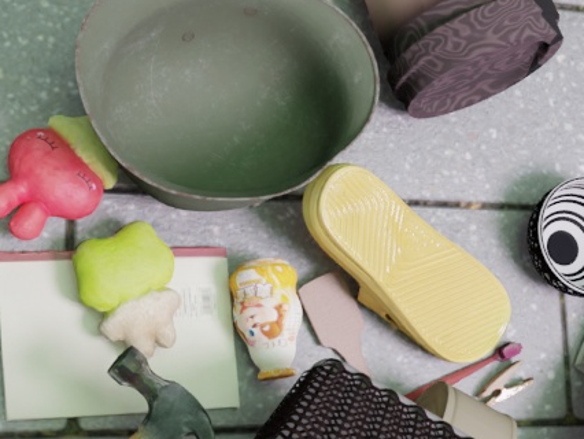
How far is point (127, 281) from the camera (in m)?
1.083
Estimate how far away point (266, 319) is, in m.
1.114
